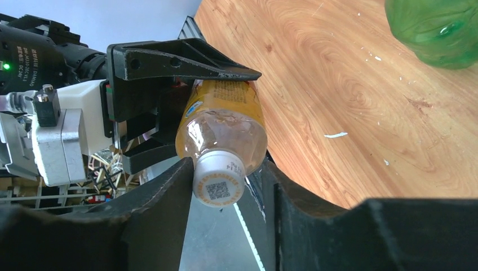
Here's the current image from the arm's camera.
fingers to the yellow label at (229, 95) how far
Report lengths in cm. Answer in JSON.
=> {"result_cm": 6.0}
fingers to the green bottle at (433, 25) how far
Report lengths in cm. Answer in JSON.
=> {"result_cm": 16.7}
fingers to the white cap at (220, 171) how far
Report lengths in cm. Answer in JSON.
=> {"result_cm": 2.0}
